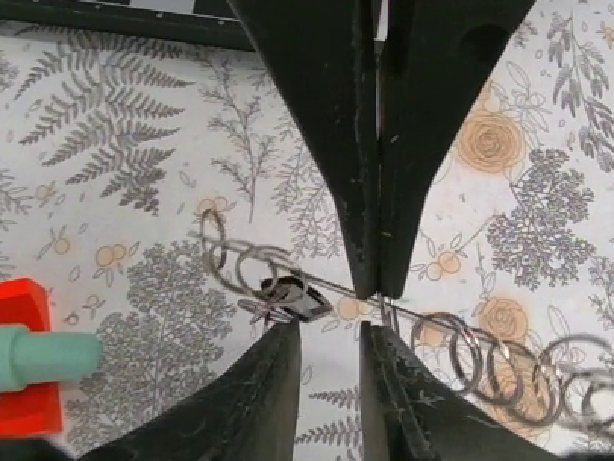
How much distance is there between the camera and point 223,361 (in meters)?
0.337

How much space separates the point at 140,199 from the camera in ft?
1.195

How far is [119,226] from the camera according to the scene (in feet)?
1.179

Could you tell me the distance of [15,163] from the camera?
14.62 inches

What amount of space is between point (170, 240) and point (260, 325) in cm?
6.8

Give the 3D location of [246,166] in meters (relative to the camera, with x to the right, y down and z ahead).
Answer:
(-0.034, -0.036, 0.370)

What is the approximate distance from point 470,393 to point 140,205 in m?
0.204

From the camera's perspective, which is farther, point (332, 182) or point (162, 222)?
point (162, 222)

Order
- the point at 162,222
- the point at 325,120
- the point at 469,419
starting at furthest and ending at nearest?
the point at 162,222 → the point at 325,120 → the point at 469,419

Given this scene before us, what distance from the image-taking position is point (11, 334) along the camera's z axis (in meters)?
0.307

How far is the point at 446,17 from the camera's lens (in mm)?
94

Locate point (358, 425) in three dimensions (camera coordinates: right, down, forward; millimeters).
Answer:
(26, 98, 324)

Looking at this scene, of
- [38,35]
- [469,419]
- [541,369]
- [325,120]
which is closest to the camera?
[469,419]

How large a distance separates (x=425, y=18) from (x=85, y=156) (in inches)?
12.27

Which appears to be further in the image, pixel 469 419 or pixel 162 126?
pixel 162 126

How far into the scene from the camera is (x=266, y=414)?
0.104 metres

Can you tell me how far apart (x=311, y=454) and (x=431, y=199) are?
152mm

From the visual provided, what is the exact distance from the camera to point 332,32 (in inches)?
3.82

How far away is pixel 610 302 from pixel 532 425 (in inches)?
3.18

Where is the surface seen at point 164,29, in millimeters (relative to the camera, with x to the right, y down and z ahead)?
(-81, -114, 379)

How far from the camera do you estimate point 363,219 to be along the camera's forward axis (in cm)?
13.4

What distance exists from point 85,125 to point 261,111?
10.0cm

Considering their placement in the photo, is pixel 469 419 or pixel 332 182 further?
pixel 332 182
